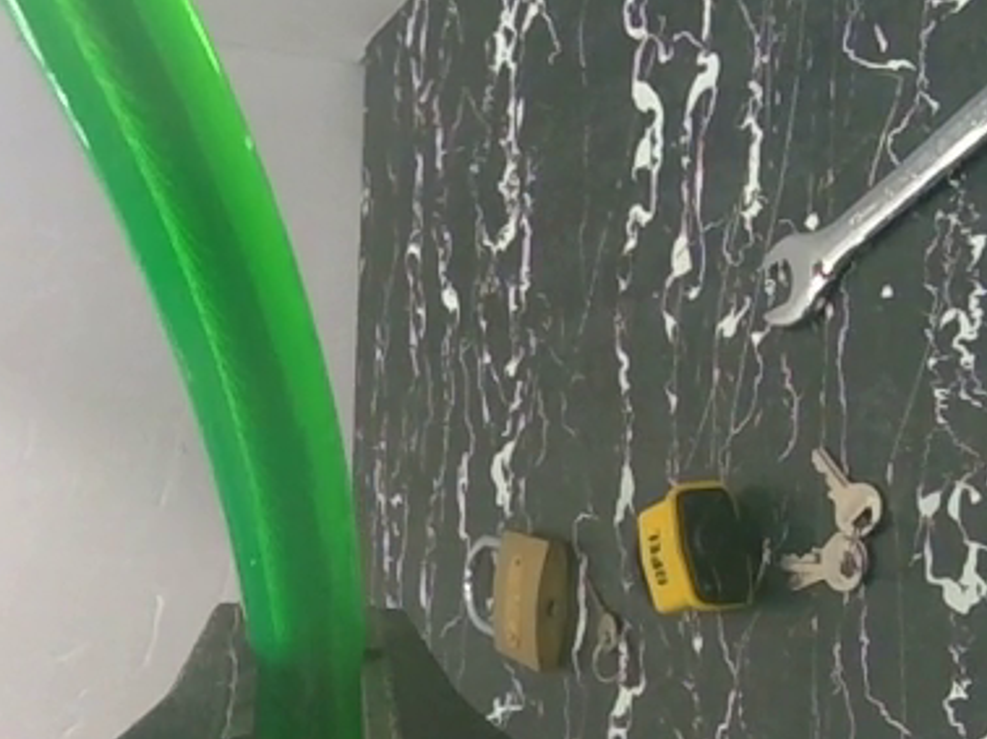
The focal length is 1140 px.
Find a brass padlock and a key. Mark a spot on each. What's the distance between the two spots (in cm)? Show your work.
Brass padlock: at (531, 601), depth: about 57.1 cm
Key: at (852, 507), depth: about 38.8 cm
Difference across the image: about 9.5 cm
Depth difference = 57.1 - 38.8 = 18.3 cm
Total distance = sqrt(difference across the image^2 + depth difference^2) = sqrt(9.5^2 + 18.3^2) = 20.6 cm
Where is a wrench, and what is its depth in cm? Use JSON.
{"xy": [977, 105], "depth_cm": 34.3}
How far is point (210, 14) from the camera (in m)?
0.866
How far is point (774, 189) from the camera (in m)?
0.437
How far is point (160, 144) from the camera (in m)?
0.098
